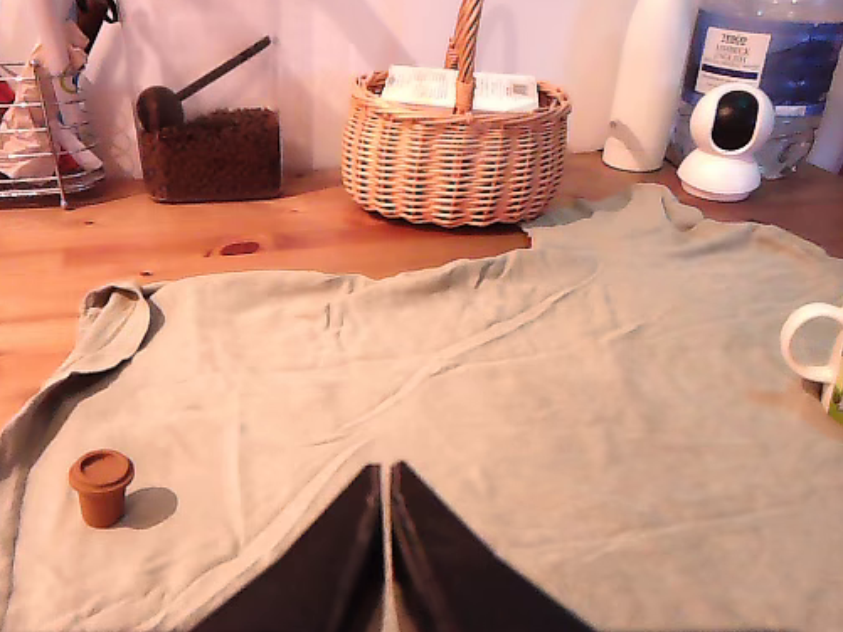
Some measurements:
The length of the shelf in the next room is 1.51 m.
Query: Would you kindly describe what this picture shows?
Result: A robot gripper reaches over a pale cloth spread on a wooden surface, with a small brown cup-shaped object on the cloth and a basket, a scoop in a container of brown granules and bottles behind it.
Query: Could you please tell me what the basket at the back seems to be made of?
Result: Woven wicker
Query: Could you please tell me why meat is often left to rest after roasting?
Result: Resting helps the meat hold on to its juices when it is carved.
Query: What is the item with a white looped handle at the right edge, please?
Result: It appears to be a mug, only partly in view.
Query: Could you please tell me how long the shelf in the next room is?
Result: The shelf in the next room is 1.51 m long.
